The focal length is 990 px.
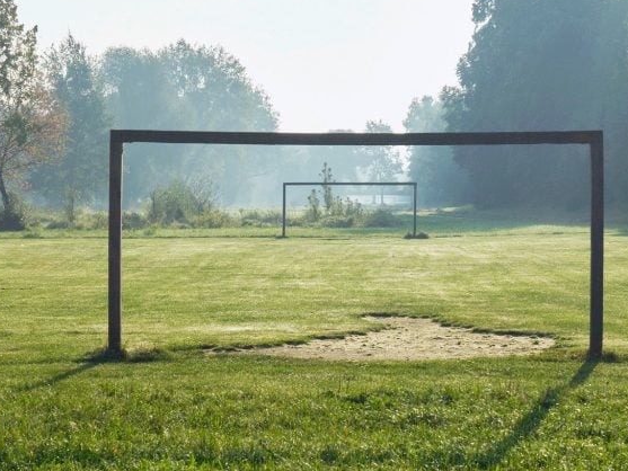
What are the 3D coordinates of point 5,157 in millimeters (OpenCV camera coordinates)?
(-16318, -4158, 53049)

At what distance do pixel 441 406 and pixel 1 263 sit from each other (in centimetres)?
2050

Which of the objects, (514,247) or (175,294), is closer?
(175,294)

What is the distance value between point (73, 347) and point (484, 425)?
232 inches

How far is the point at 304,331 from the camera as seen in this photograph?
13071 mm

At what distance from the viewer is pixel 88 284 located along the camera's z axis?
2024cm

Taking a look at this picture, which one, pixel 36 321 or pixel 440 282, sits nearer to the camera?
pixel 36 321

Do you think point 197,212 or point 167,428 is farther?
point 197,212

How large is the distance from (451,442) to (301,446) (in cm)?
103

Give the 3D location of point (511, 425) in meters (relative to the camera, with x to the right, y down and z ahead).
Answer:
(1.46, 1.41, 7.27)

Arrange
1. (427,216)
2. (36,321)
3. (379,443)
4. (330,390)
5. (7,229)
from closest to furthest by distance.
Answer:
(379,443), (330,390), (36,321), (7,229), (427,216)

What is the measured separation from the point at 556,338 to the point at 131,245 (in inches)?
934

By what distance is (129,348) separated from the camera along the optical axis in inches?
446

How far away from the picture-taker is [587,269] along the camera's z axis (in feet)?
74.5

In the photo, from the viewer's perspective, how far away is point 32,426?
7.31 m

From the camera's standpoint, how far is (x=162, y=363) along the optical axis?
1053 centimetres

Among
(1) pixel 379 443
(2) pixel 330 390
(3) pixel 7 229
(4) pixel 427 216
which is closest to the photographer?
(1) pixel 379 443

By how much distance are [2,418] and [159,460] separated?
5.72 ft

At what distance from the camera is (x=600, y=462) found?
624 cm

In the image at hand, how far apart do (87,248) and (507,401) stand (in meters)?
26.0

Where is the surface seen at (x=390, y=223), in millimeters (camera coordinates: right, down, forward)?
(3952, -610, 50578)

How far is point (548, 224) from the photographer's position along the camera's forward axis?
5244 cm

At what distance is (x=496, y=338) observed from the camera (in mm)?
12366
